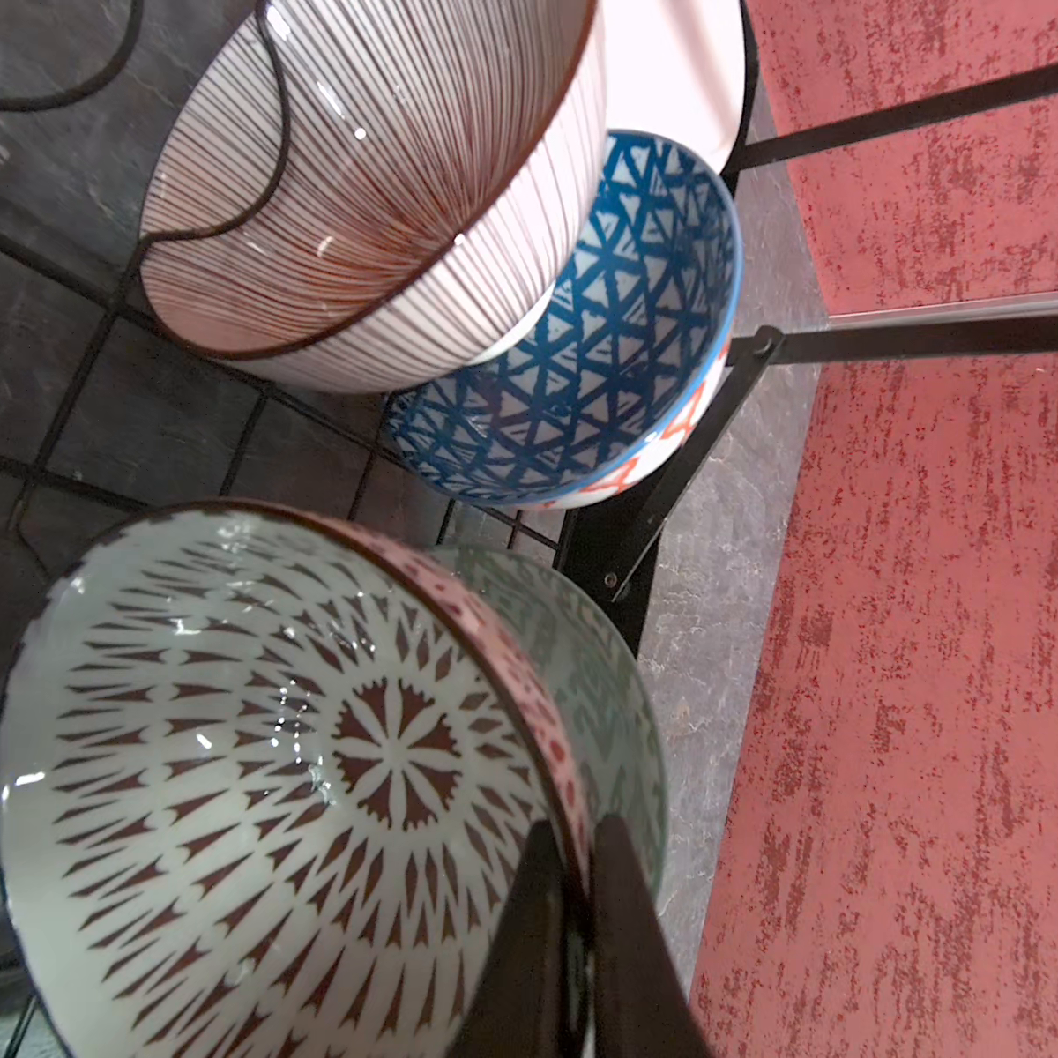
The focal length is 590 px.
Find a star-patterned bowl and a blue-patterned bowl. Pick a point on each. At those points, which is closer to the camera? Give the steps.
Star-patterned bowl: at (286, 762), depth ~ 13.9 cm
Blue-patterned bowl: at (592, 394), depth ~ 17.7 cm
Comparison: 13.9 < 17.7
Answer: star-patterned bowl
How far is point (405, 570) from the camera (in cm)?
8.6
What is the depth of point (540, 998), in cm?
6.2
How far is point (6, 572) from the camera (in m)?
0.134
